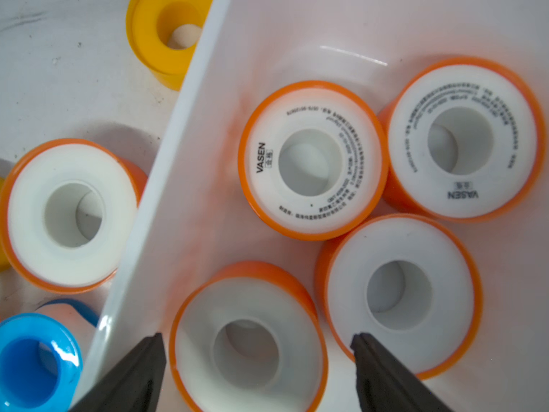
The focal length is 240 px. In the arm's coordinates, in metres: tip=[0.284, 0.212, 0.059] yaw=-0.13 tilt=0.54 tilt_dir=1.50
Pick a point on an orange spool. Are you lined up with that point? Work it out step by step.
Orange spool: pixel (73, 175)
Where the gripper would land: (257, 328)
Error right in the image: about -0.094 m
Error up in the image: about 0.068 m
Image right, in the arm's axes = (cos(yaw), sin(yaw)) = (cos(-0.13), sin(-0.13)) = (0.992, -0.130)
Image up, in the arm's axes = (-sin(yaw), cos(yaw)) = (0.130, 0.992)
Move = error right * image right + error up * image up = -0.094 * (0.992, -0.130) + 0.068 * (0.130, 0.992) = (-0.084, 0.080) m
Target = tip + move = (0.284, 0.212) + (-0.084, 0.080) = (0.200, 0.292) m
Distance to move = sqrt((-0.084)^2 + 0.080^2) = 0.116 m
Lined up (within 0.02 m)? 0.116 >= 0.02, so no
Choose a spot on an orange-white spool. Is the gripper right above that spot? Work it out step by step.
Orange-white spool: pixel (464, 121)
Where the gripper would land: (257, 328)
Error right in the image: about 0.103 m
Error up in the image: about 0.094 m
Image right, in the arm's axes = (cos(yaw), sin(yaw)) = (cos(-0.13), sin(-0.13)) = (0.992, -0.130)
Image up, in the arm's axes = (-sin(yaw), cos(yaw)) = (0.130, 0.992)
Move = error right * image right + error up * image up = 0.103 * (0.992, -0.130) + 0.094 * (0.130, 0.992) = (0.114, 0.080) m
Target = tip + move = (0.284, 0.212) + (0.114, 0.080) = (0.398, 0.292) m
Distance to move = sqrt(0.114^2 + 0.080^2) = 0.139 m
Lined up (within 0.02 m)? 0.139 >= 0.02, so no
